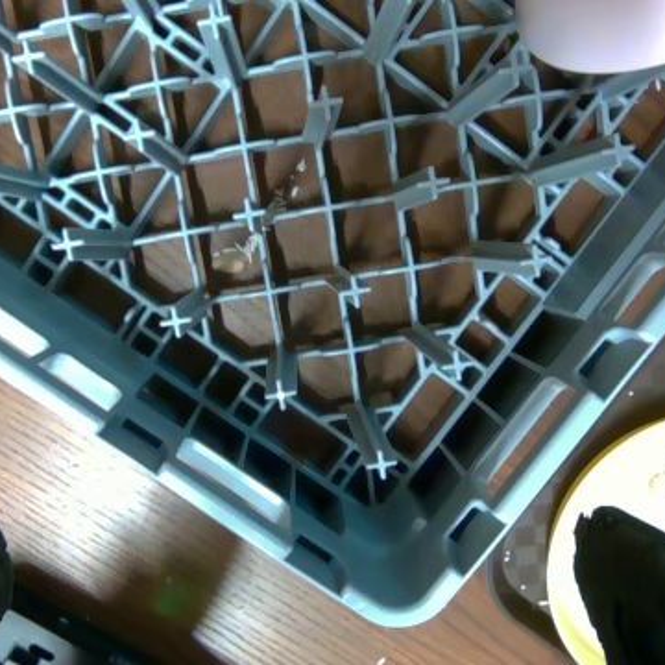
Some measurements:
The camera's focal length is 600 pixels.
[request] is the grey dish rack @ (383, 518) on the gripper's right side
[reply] Yep.
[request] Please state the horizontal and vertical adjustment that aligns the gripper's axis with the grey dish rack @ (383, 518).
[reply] It's 5.5 centimeters to the right and 16.1 centimeters down in the gripper's frame.
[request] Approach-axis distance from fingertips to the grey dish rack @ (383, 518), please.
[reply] I'd say 17.8 centimeters.
